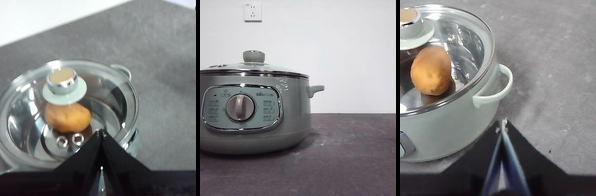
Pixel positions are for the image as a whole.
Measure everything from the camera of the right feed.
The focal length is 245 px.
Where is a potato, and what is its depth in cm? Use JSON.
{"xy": [431, 70], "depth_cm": 38.3}
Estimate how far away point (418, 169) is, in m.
0.379
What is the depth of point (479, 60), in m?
0.427
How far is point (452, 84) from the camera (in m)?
0.431
